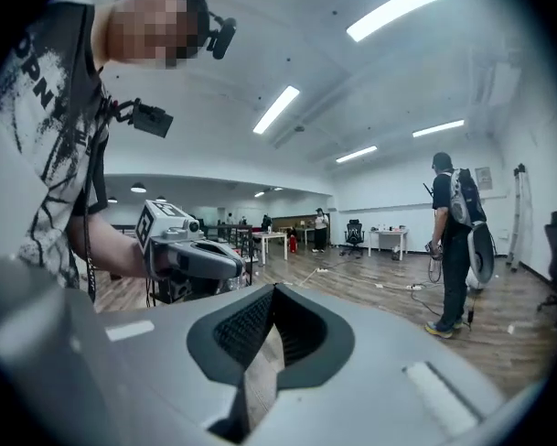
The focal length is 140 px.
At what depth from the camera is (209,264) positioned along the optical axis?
153 mm

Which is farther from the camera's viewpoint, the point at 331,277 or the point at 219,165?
the point at 219,165

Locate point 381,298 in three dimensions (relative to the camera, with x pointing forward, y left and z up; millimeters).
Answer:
(1369, -1287, -945)

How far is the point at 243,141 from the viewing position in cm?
291.4

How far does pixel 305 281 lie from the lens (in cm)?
212.6

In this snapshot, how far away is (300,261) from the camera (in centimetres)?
322.9

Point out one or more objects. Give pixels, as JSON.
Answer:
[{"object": "standing person", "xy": [455, 248]}]

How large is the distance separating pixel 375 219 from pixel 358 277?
2.382m

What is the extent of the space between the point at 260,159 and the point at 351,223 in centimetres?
311.5

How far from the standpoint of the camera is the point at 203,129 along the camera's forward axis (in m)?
2.442

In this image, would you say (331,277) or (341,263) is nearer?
(331,277)

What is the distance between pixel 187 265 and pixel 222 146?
3.289 m

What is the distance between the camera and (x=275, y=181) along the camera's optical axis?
342.9cm

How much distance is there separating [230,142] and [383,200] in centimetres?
430.1

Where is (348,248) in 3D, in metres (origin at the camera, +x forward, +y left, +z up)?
(4.078, -2.202, -0.821)

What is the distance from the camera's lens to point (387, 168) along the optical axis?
3197mm

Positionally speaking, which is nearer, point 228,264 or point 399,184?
point 228,264

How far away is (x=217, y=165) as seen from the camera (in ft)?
8.862
